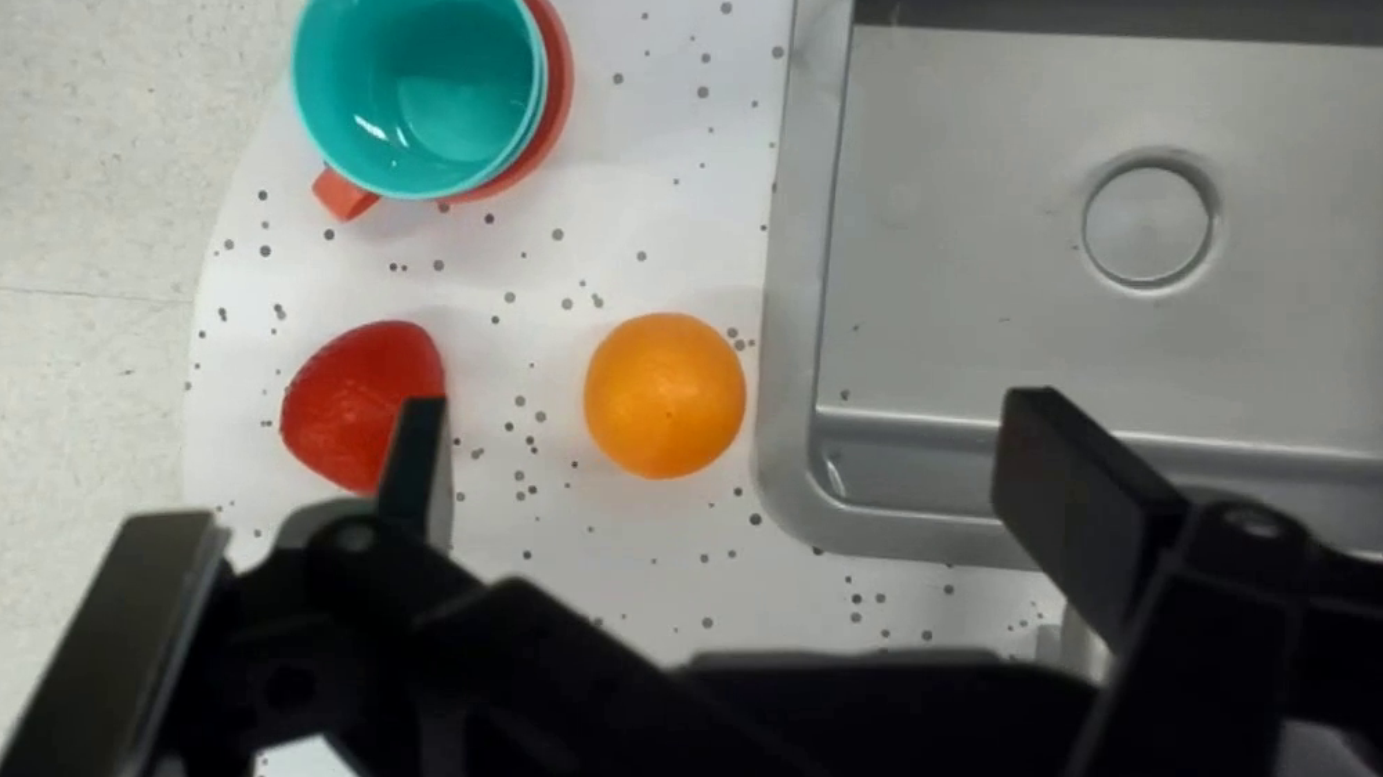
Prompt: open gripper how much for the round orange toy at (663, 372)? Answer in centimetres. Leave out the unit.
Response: 3.9

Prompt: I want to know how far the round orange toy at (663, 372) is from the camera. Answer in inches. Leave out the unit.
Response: 9.7

